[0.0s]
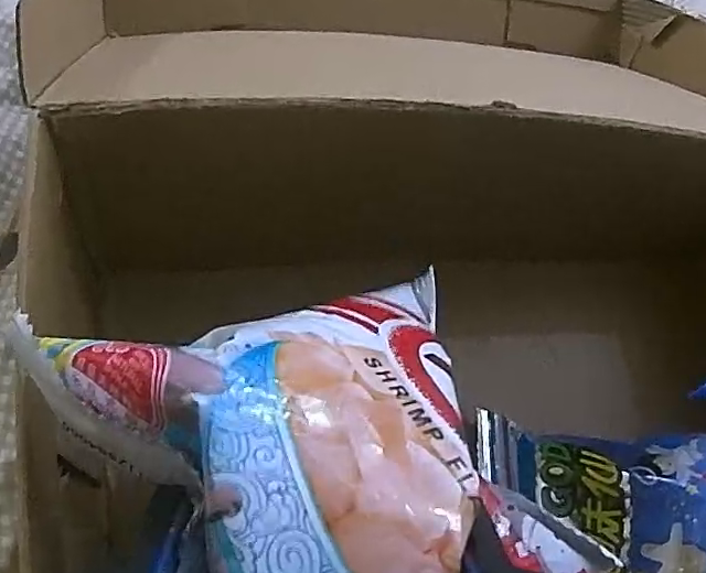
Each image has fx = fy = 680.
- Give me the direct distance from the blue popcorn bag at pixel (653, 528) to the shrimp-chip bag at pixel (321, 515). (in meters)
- ~0.167m
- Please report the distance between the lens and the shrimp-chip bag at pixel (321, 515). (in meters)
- ~0.094m
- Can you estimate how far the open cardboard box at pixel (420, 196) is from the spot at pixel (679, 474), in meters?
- ~0.134m
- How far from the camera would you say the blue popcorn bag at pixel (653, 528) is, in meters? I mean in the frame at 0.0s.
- ~0.210m
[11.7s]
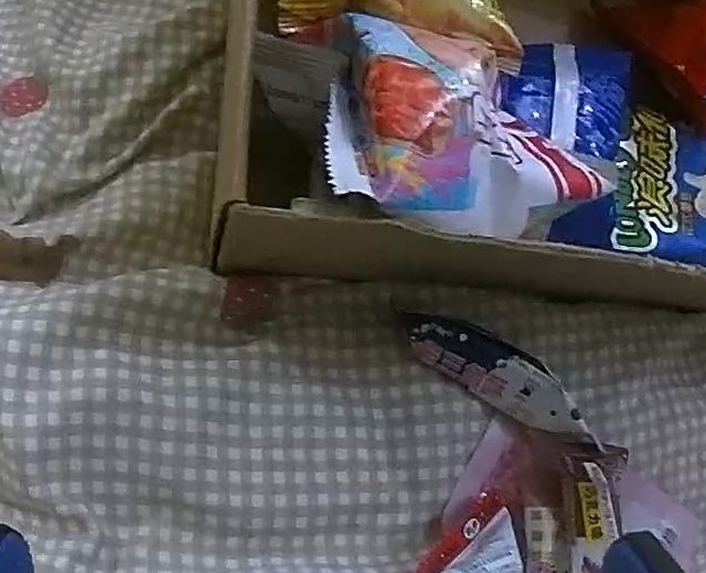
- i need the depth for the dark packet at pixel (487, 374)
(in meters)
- ~0.231m
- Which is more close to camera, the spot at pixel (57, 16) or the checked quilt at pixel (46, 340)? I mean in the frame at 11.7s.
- the checked quilt at pixel (46, 340)
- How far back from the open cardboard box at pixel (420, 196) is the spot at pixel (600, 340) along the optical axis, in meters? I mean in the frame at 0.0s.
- ~0.060m
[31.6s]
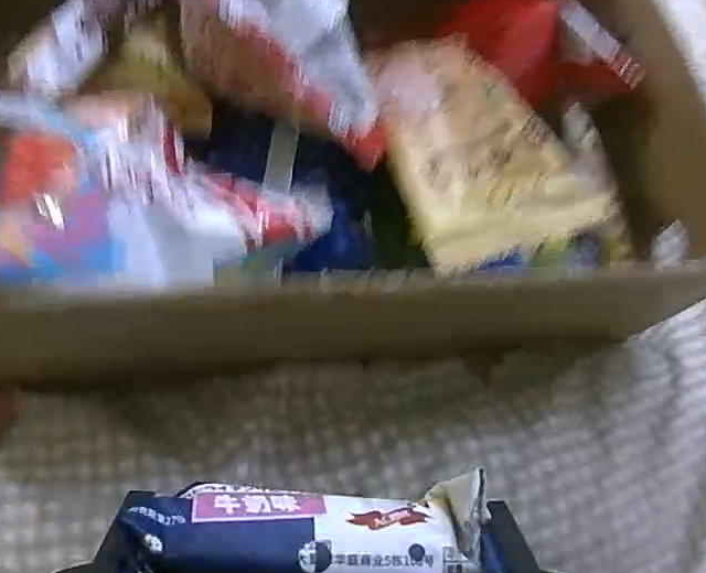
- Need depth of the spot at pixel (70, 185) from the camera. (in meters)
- ~0.185m
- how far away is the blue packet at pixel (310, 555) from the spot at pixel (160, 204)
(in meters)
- ~0.129m
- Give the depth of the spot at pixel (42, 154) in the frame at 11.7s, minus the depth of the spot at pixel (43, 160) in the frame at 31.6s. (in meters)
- 0.055m
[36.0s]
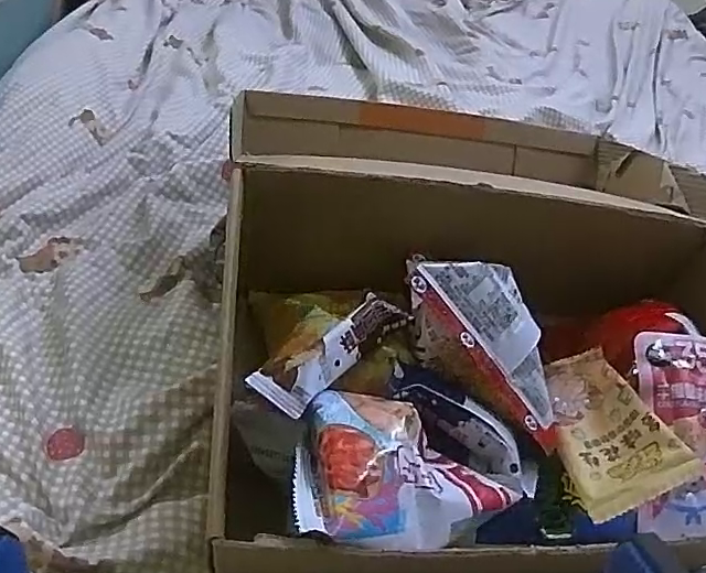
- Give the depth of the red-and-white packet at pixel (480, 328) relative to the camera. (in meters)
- ~0.298m
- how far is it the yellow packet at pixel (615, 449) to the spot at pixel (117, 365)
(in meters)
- ~0.279m
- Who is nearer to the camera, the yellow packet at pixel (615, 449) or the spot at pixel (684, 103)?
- the yellow packet at pixel (615, 449)
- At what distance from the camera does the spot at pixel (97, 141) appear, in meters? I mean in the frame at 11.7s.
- ~0.249m
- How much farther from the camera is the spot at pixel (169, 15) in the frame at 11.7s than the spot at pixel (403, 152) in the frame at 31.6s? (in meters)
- 0.040m
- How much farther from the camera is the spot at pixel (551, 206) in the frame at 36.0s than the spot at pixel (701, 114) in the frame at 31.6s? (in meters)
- 0.112m
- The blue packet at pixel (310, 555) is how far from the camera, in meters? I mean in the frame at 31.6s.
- ~0.095m
